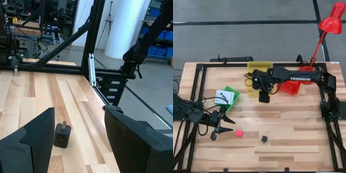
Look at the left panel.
Q1. Quick one: fingertip distance to the black cube located at <62, 135>?
A1. Approximately 22.6cm.

